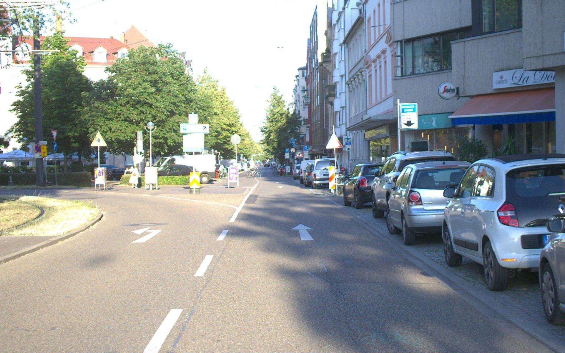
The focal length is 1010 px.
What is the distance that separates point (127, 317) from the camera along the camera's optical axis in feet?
33.4

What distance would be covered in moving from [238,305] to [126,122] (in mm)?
60864

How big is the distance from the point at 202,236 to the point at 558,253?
42.8 ft

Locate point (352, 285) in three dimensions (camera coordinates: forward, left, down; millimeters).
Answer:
(12927, -916, 1433)

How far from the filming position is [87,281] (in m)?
13.6

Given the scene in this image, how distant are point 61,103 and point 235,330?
71.9m

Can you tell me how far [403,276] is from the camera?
1386 cm

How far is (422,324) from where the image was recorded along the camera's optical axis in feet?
32.2

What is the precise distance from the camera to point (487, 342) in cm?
885

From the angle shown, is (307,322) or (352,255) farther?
(352,255)

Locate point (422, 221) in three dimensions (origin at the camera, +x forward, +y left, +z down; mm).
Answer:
(17603, -2476, 844)

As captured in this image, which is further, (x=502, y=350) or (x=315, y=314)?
(x=315, y=314)

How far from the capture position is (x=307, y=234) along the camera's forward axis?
70.1ft

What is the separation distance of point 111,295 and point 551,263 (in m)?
5.14

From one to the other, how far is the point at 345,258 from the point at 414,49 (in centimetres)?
3767

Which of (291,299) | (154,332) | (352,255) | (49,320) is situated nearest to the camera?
(154,332)

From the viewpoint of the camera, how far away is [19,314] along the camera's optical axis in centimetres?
1057

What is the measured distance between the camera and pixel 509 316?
10280 millimetres

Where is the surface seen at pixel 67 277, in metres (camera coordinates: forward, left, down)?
(14.09, 2.98, 1.45)

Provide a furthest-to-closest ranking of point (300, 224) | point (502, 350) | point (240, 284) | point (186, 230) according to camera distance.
1. point (300, 224)
2. point (186, 230)
3. point (240, 284)
4. point (502, 350)

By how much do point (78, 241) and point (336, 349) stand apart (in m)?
13.8

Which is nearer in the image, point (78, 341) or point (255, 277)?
point (78, 341)

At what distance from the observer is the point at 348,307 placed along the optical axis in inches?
428
